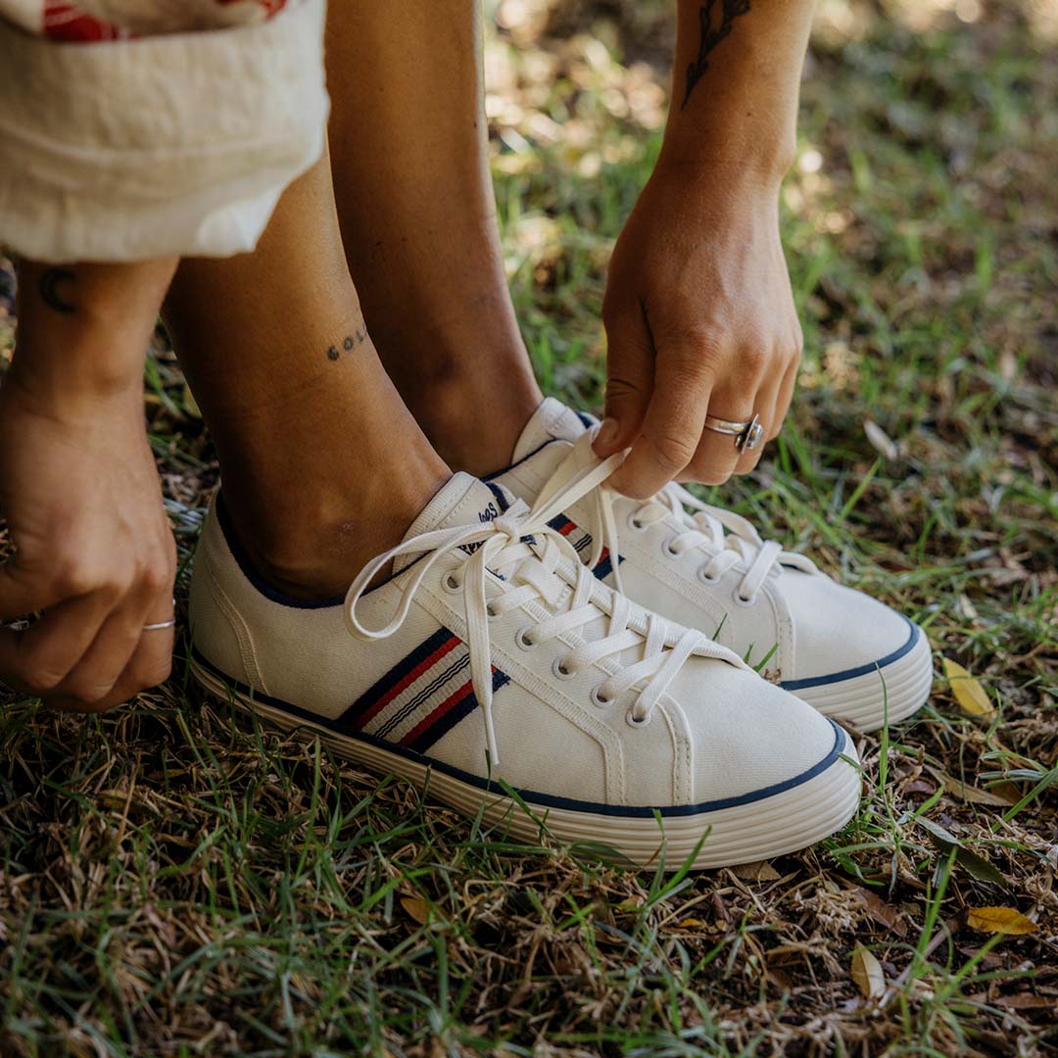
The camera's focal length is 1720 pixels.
> How far are the white rubber sole at (615, 830) and the surface at (973, 773) from each other in centimeters? Answer in JSON.
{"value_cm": 19.1}
> depth of the white rubber sole at (615, 830)
Answer in centimeters. Answer in JSON.
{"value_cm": 65.6}
> From where this photo was taken, how far away is the surface at (889, 885) in centimeters? Answer in JSON.
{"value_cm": 67.9}
> Which has the larger depth value, the surface at (706, 907) or the surface at (973, 773)? Answer in JSON.
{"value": "surface at (973, 773)"}
> Can you tell how far the surface at (680, 647) is from the camera in centimeters? Answer in JSON.
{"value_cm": 68.0}
> The surface at (680, 647) to the surface at (889, 885), how far in centimeters? Answer in JSON.
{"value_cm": 12.5}
